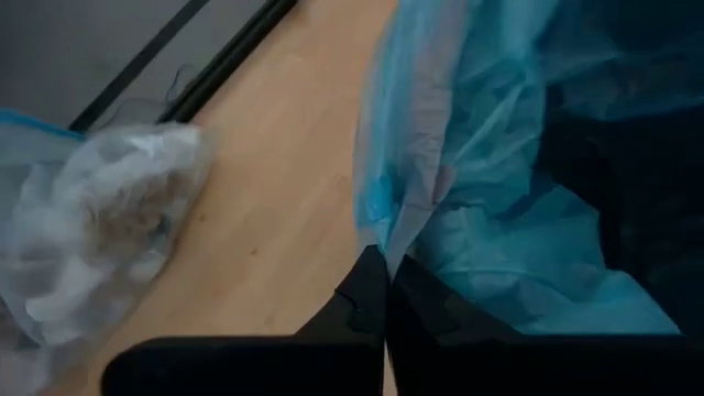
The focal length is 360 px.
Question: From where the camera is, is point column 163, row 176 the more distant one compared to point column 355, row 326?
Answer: Yes

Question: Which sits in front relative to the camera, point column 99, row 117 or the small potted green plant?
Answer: I don't see the small potted green plant anywhere in the frame.

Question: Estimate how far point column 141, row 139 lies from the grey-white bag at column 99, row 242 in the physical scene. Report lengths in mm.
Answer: roughly 106 mm

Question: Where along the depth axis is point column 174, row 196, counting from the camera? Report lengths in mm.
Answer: That's 350 mm.

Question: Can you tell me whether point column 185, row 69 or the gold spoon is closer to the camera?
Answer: No gold spoon in view, so I can't say.

